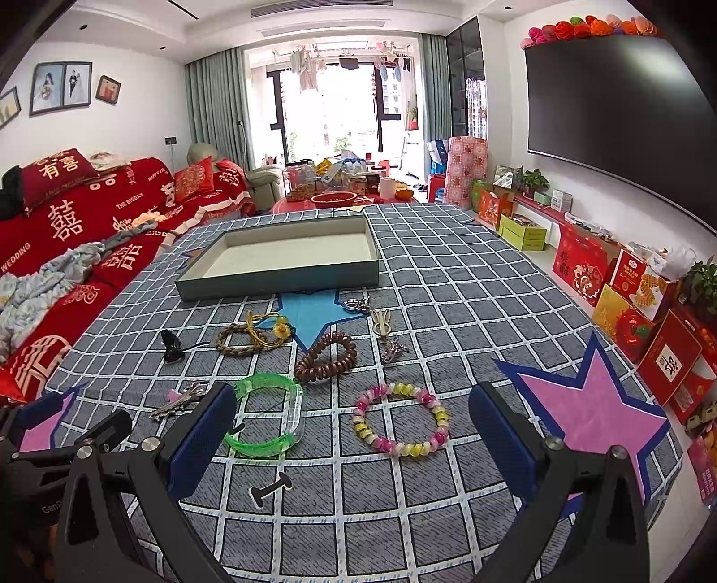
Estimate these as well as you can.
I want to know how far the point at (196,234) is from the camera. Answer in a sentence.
The distance between the lens and the point at (196,234) is 64.8 centimetres.
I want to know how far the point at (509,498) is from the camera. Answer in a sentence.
The distance between the lens and the point at (509,498) is 12.7 centimetres.
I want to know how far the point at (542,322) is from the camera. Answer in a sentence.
The distance between the lens and the point at (542,322) is 26.6 centimetres.
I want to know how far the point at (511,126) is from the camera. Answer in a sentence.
The distance between the lens and the point at (511,126) is 200.9 centimetres.
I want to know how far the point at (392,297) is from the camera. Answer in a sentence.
The distance between the lens and the point at (392,297) is 32.7 centimetres.
